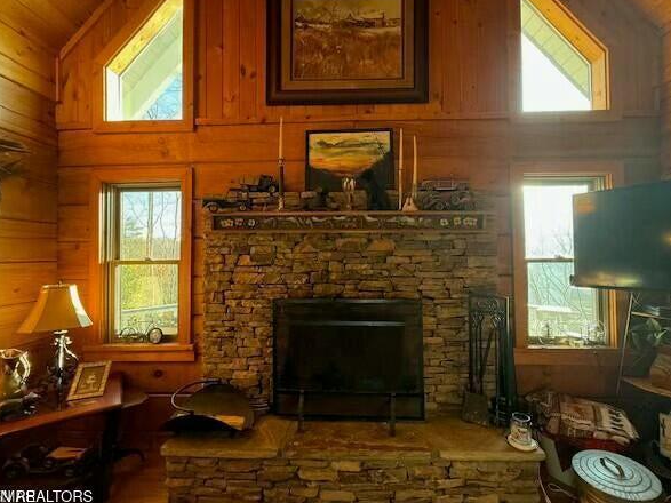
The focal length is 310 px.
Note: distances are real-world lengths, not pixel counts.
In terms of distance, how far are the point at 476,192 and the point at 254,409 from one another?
7.25ft

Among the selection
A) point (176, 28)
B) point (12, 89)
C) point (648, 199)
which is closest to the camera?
point (648, 199)

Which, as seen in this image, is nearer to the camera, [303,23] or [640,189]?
[640,189]

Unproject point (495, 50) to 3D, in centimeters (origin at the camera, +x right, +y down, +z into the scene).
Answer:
(122, -153, 234)

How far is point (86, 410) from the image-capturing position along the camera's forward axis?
191 cm

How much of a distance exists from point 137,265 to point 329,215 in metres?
1.62

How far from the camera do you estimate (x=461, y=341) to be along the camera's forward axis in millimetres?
2186

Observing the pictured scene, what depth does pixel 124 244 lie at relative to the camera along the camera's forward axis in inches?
101

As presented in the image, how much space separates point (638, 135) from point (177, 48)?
3.66 meters

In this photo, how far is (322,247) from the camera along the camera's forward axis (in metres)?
2.26

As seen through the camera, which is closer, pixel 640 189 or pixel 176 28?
pixel 640 189

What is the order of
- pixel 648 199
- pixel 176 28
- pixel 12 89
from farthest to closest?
pixel 176 28
pixel 12 89
pixel 648 199

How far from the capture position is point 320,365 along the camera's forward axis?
2.17 m

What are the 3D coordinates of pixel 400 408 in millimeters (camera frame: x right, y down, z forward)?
(442, 1059, 2124)

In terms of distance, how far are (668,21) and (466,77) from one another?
1427mm

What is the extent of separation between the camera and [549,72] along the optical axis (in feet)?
7.99

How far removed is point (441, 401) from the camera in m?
2.16

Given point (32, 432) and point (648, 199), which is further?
point (32, 432)

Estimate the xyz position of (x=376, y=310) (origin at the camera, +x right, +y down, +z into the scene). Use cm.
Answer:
(29, 41, 218)

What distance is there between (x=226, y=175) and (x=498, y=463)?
2.57 m

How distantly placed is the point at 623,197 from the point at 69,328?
3630 mm

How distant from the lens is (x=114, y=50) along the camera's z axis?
248cm

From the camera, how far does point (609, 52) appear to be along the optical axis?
2299 mm
